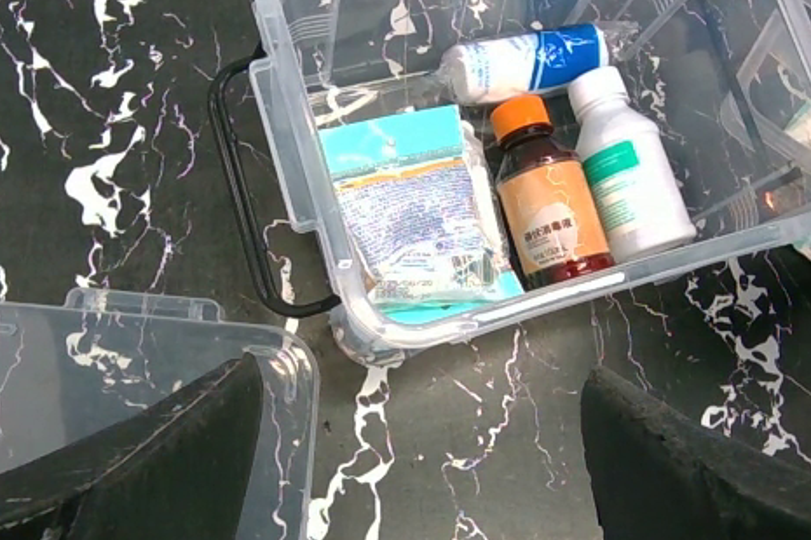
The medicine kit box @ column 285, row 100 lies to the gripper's left.
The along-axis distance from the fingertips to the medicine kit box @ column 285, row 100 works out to 12.3 centimeters.
